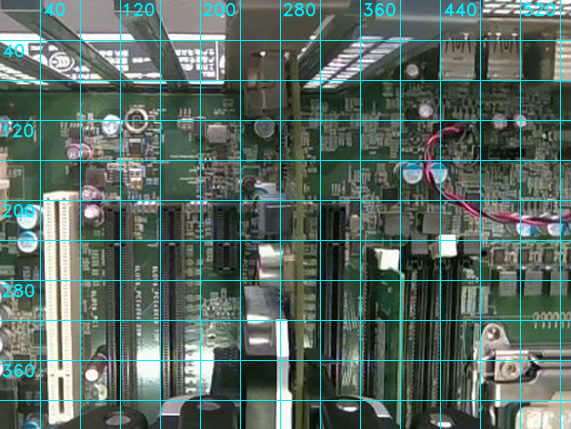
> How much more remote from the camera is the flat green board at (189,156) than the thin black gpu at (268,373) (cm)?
7.2 cm more distance.
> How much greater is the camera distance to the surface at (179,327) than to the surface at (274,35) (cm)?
It's 9.4 cm deeper.
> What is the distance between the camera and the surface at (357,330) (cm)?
It's about 21.6 cm away.
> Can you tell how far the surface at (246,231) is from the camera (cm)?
Looks like 20.8 cm.
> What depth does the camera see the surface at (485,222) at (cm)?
I'd estimate 21.9 cm.
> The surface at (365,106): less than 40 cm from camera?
yes
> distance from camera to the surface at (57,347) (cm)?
I'd say 19.3 cm.
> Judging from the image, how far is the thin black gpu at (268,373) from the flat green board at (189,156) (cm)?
Around 10.0 cm, point to point.
